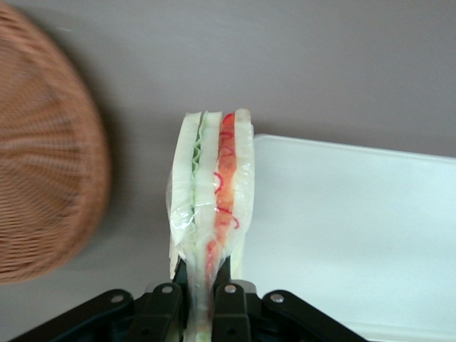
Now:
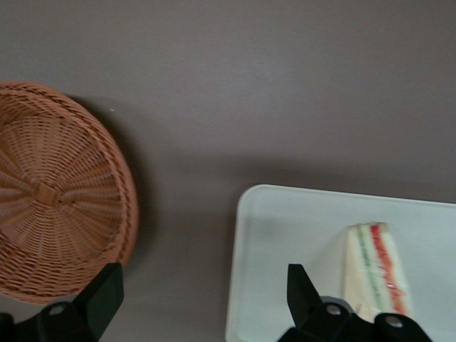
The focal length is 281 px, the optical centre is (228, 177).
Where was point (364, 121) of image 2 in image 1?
[386, 57]
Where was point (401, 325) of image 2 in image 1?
on the gripper
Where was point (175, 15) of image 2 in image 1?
out of view
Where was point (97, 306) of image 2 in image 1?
on the gripper
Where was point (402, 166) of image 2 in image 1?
[422, 114]
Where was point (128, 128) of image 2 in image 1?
[87, 57]
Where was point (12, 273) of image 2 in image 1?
out of view
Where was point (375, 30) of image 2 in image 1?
out of view
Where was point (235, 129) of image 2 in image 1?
[230, 62]
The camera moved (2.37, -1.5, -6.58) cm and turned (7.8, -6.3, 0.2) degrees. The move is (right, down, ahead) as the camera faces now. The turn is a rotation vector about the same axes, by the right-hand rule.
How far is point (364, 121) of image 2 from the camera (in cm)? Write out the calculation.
Match in image 1: (386, 57)
Lens distortion: small
Corrected for the turn = (386, 57) rotated by (-7.8, 6.3, -0.2) degrees = (420, 93)
Shift in x = 420 - 364 = 56 px
Pixels from centre = 420 - 228 = 192 px
Depth = (focal length · move right - pixels from centre · move ahead) / shift = (281 · 2.37 - 192 · (-6.58)) / 56 = (665.97 - (-1263.36)) / 56 = 1929.33 / 56 = 34.5 cm
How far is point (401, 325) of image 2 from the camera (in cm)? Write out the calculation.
Match in image 1: it moves with the camera, so can't triangulate
Depth ≈ 9.2 cm
